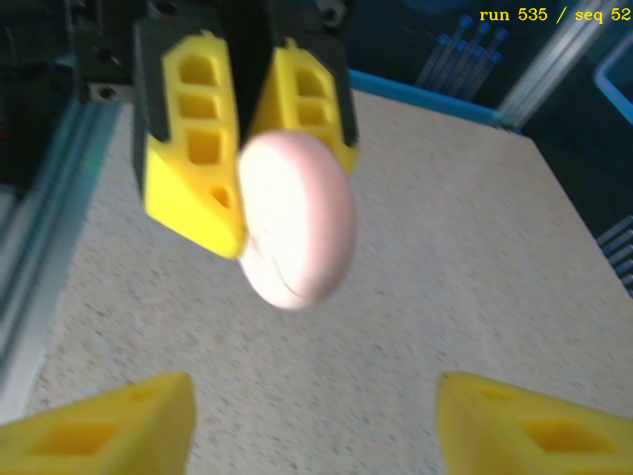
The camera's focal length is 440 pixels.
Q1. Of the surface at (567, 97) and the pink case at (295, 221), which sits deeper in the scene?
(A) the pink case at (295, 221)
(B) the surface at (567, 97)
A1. B

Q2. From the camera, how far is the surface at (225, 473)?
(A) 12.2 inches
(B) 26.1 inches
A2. A

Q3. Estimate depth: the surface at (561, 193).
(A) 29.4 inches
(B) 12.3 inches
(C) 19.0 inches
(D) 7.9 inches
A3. A

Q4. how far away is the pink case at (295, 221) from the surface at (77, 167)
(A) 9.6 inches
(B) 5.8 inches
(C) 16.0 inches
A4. C

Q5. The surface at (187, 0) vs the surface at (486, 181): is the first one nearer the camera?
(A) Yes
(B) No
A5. A

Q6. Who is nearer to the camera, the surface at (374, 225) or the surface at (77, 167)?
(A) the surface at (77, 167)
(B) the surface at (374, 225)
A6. A

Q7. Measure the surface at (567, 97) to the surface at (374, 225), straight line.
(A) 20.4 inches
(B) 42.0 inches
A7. A

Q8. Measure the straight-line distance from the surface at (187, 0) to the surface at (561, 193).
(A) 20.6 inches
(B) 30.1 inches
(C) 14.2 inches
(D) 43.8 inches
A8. B

